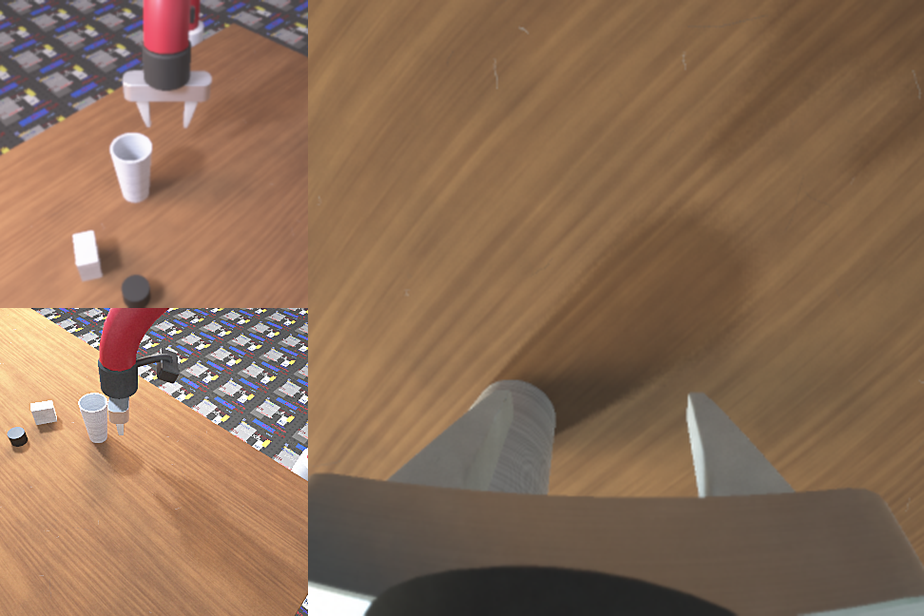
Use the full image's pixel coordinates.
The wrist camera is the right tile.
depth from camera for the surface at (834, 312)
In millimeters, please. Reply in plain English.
255 mm, roughly.
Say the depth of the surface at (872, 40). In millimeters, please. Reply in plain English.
Approximately 207 mm.
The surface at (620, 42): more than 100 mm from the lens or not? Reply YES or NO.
YES.
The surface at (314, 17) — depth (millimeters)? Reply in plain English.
It's about 212 mm away.
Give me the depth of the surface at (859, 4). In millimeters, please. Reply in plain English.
Around 201 mm.
